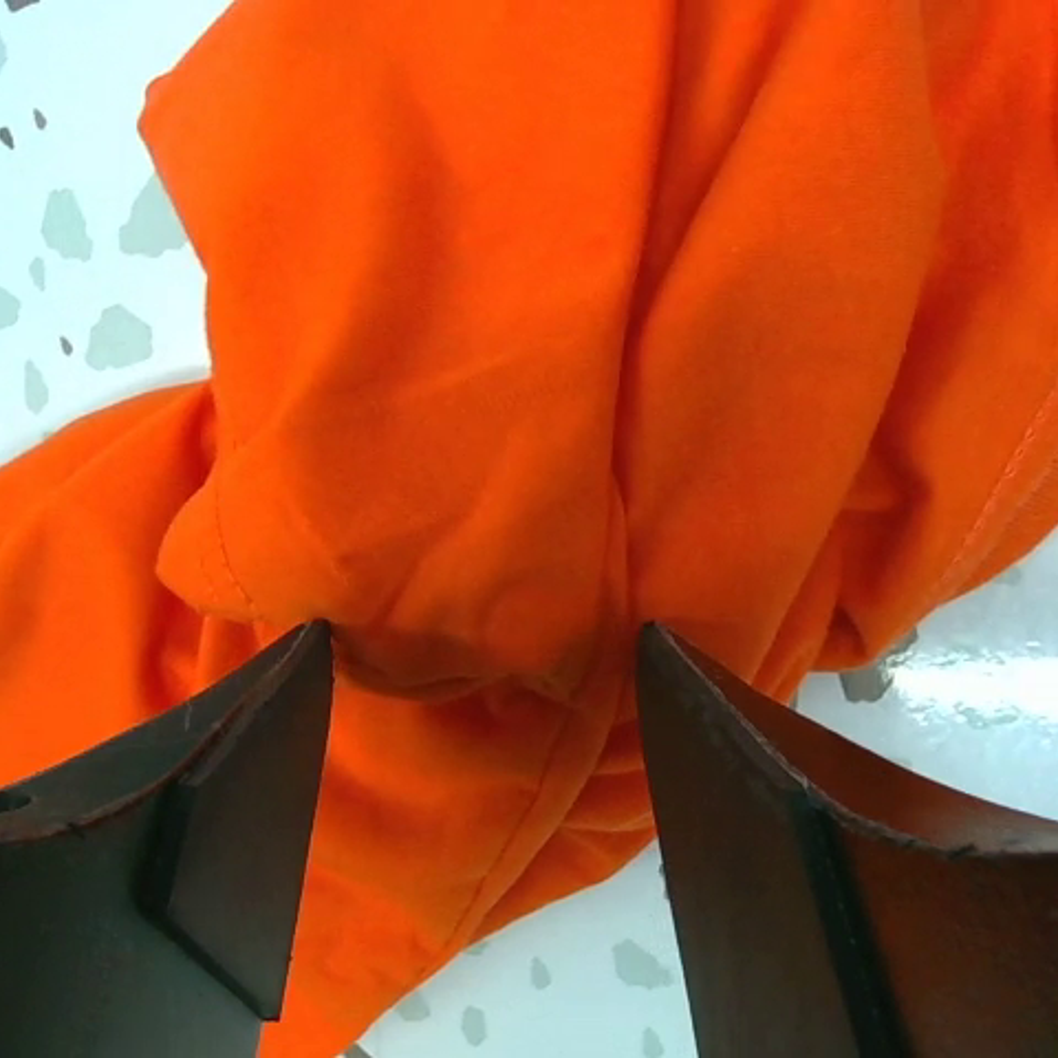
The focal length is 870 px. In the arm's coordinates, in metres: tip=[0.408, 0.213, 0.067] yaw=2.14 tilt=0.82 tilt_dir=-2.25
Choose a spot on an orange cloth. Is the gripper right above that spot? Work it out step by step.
Orange cloth: pixel (732, 320)
Where the gripper would land: (481, 646)
Error right in the image ≈ 0.040 m
Error up in the image ≈ 0.054 m
Image right, in the arm's axes = (cos(yaw), sin(yaw)) = (cos(2.14), sin(2.14)) = (-0.539, 0.842)
Image up, in the arm's axes = (-sin(yaw), cos(yaw)) = (-0.842, -0.539)
Move = error right * image right + error up * image up = 0.040 * (-0.539, 0.842) + 0.054 * (-0.842, -0.539) = (-0.067, 0.005) m
New position = tip + move = (0.408, 0.213) + (-0.067, 0.005) = (0.341, 0.218) m
Length of the move = sqrt((-0.067)^2 + 0.005^2) = 0.067 m
Lined up (within 0.02 m)? 0.067 >= 0.02, so no
